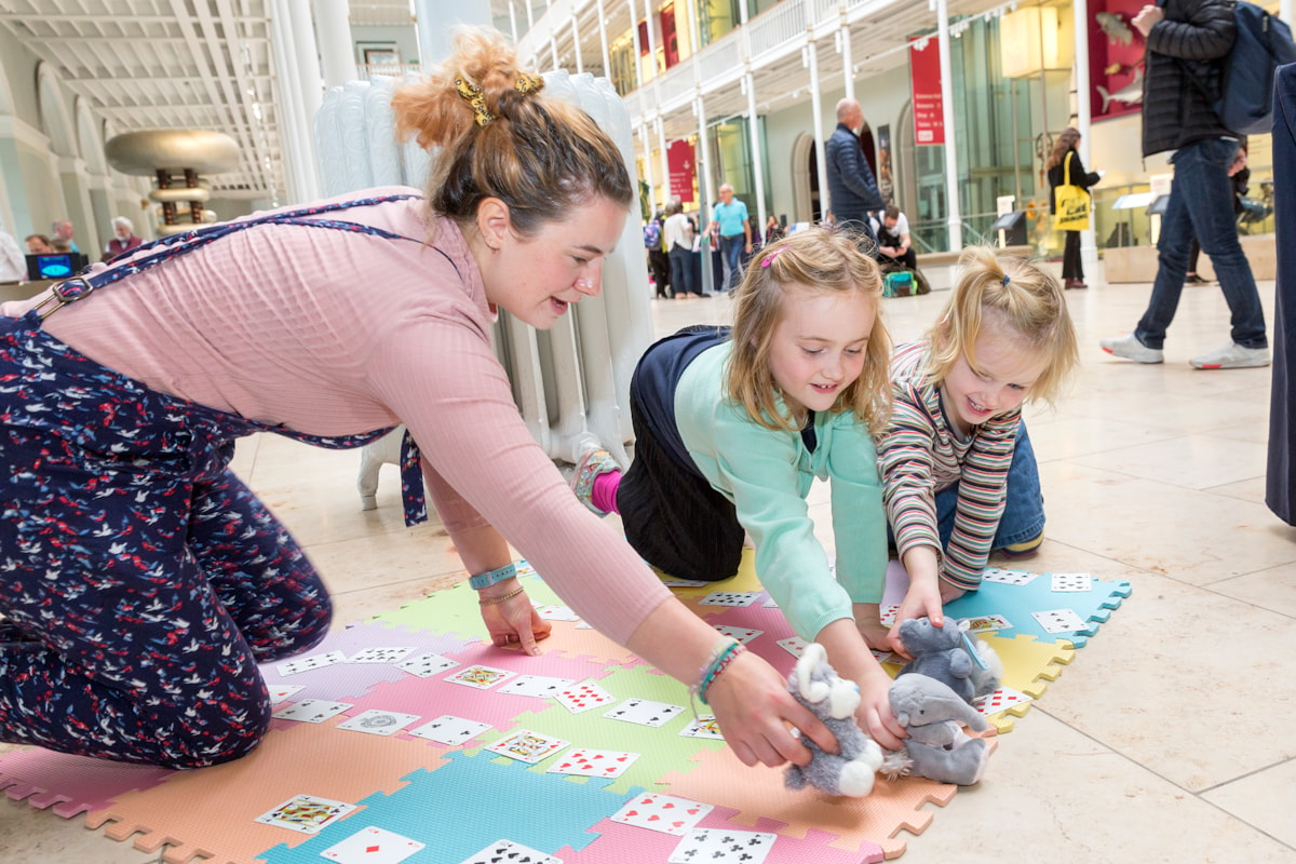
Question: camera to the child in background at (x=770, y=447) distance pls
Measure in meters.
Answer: 1.440 m

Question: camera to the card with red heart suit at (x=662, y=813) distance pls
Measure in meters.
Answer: 1.181 m

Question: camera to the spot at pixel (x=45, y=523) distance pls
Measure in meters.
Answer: 1.253 m

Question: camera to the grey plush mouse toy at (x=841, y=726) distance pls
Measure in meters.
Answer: 1.116 m

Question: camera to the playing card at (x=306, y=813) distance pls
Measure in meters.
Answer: 1.248 m

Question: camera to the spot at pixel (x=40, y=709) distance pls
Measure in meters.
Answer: 1.307 m

